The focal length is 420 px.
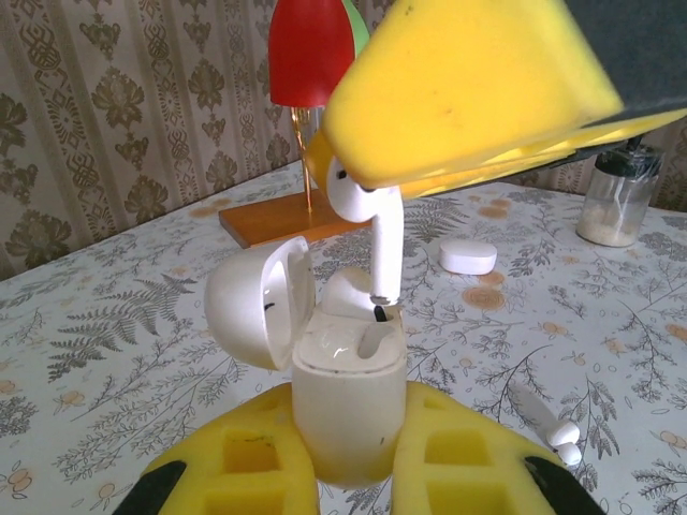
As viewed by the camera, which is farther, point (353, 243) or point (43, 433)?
point (353, 243)

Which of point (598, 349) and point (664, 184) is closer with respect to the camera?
point (598, 349)

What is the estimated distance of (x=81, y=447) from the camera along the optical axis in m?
0.265

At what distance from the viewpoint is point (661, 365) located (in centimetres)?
32.0

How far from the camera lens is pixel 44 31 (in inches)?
17.30

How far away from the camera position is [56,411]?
11.47 inches

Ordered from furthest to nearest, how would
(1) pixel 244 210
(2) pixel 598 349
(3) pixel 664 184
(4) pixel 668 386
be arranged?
1. (3) pixel 664 184
2. (1) pixel 244 210
3. (2) pixel 598 349
4. (4) pixel 668 386

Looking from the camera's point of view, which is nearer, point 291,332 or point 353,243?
point 291,332

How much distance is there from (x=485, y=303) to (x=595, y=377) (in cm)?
11.2

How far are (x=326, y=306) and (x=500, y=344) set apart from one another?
0.979ft

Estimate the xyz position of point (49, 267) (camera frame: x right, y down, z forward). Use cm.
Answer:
(-33.7, 1.1, 47.0)

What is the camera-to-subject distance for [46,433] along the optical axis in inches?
10.84

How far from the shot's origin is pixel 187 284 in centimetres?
43.3

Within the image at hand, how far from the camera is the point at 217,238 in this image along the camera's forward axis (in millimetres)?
526

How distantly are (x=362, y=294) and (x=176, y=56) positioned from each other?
2.008 feet

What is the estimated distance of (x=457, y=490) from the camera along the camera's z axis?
0.056m

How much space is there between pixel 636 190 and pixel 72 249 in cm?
66.3

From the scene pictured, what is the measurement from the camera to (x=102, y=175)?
52.5 centimetres

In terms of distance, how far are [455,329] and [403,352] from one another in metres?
0.307

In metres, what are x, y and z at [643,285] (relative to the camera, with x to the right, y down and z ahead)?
(0.298, 0.028, 0.415)

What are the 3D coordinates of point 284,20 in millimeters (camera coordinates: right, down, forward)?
(-52, -199, 348)

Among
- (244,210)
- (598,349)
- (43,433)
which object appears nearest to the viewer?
(43,433)

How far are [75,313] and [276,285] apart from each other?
15.78 inches
